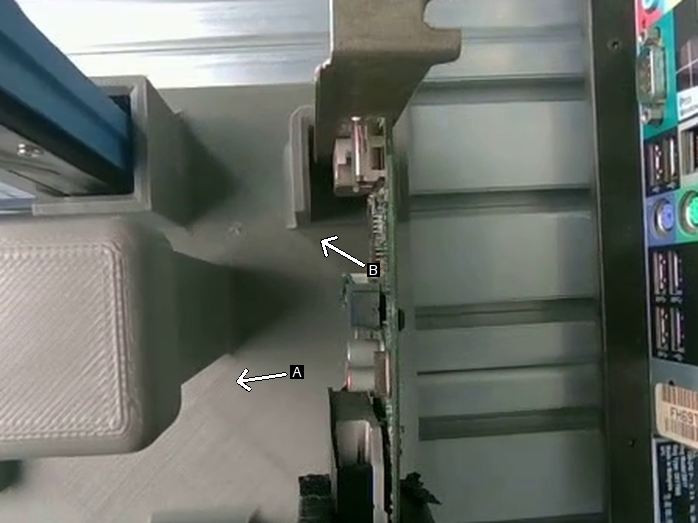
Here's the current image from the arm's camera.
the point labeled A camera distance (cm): 21.3
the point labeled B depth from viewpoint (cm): 21.8
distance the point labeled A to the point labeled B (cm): 5.8
